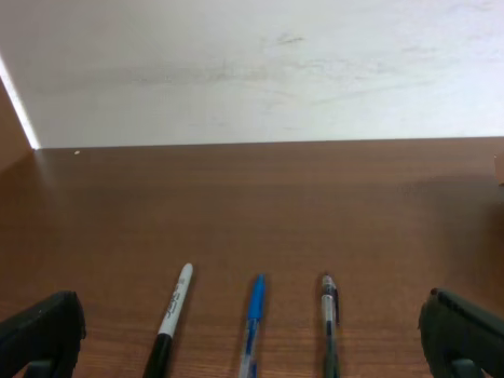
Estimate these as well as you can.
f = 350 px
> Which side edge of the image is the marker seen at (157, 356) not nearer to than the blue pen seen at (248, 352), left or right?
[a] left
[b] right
b
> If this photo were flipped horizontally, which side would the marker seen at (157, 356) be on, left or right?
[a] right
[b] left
a
